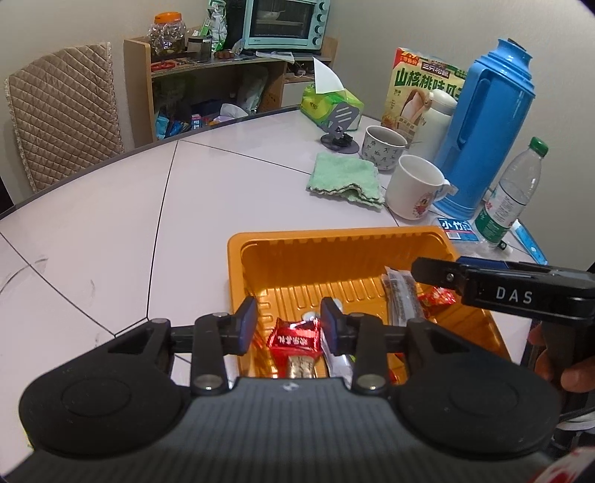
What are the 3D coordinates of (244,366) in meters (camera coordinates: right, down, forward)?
(-0.034, 0.097, 0.187)

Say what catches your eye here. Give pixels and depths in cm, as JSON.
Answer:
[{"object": "orange tray", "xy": [334, 238], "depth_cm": 29.0}, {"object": "red candy", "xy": [295, 338], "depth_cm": 25.4}]

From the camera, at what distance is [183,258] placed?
12.71 inches

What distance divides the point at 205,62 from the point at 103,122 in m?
0.444

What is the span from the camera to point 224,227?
0.367 meters

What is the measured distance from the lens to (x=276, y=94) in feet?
3.716

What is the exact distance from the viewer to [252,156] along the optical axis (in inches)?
19.67

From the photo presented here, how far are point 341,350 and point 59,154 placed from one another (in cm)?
113.0

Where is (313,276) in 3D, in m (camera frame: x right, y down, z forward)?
(0.026, 0.047, 0.313)

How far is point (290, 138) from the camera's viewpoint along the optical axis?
56.9 centimetres

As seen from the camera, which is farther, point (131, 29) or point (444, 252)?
point (131, 29)

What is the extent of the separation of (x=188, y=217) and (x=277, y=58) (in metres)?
0.906

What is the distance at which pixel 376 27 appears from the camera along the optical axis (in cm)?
90.8

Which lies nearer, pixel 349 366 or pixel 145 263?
pixel 349 366

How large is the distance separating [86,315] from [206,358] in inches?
10.91

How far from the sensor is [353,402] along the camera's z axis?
0.053 m

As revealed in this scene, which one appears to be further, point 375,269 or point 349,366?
point 375,269

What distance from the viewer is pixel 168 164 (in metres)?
0.449
